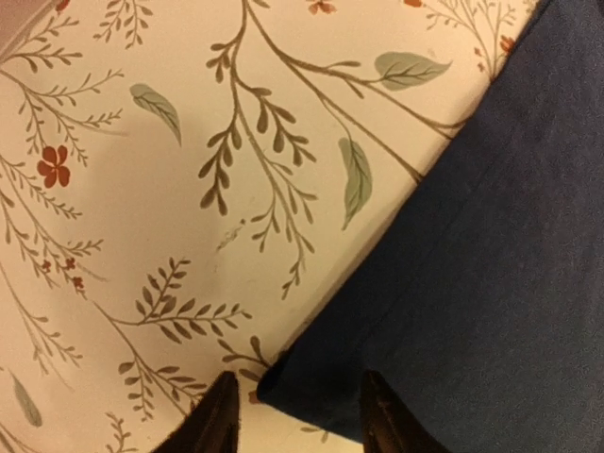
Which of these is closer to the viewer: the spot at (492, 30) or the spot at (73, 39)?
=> The spot at (73, 39)
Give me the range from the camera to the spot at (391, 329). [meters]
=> 0.103 meters
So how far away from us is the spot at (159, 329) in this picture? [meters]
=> 0.091 meters
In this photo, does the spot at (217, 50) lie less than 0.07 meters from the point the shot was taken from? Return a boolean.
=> False
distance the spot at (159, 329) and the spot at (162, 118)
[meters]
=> 0.065 meters
